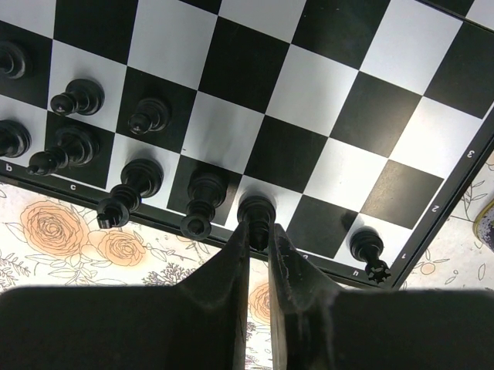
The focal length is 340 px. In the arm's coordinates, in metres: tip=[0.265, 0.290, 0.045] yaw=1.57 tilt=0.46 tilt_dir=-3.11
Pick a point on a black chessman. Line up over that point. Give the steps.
Black chessman: pixel (5, 140)
Going straight down, the gripper lands at: (261, 208)
Error right in the image ≈ -0.112 m
Error up in the image ≈ 0.039 m
Image right, in the arm's axes = (cos(yaw), sin(yaw)) = (cos(1.57), sin(1.57)) = (0.001, 1.000)
Image up, in the arm's axes = (-sin(yaw), cos(yaw)) = (-1.000, 0.001)
Move = error right × image right + error up × image up = -0.112 × (0.001, 1.000) + 0.039 × (-1.000, 0.001) = (-0.039, -0.112) m
New position = tip + move = (0.265, 0.290) + (-0.039, -0.112) = (0.226, 0.178) m
Distance to move = √((-0.039)² + (-0.112)²) = 0.119 m
Lined up before moving (within 0.02 m)? 0.119 ≥ 0.02, so no
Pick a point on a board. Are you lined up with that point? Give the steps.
Board: pixel (344, 99)
Going straight down, the gripper lands at: (261, 208)
Error right in the image ≈ 0.037 m
Error up in the image ≈ 0.053 m
Image right, in the arm's axes = (cos(yaw), sin(yaw)) = (cos(1.57), sin(1.57)) = (0.001, 1.000)
Image up, in the arm's axes = (-sin(yaw), cos(yaw)) = (-1.000, 0.001)
Move = error right × image right + error up × image up = 0.037 × (0.001, 1.000) + 0.053 × (-1.000, 0.001) = (-0.053, 0.037) m
New position = tip + move = (0.265, 0.290) + (-0.053, 0.037) = (0.212, 0.327) m
Distance to move = √((-0.053)² + 0.037²) = 0.065 m
Lined up (within 0.02 m)? 0.065 ≥ 0.02, so no
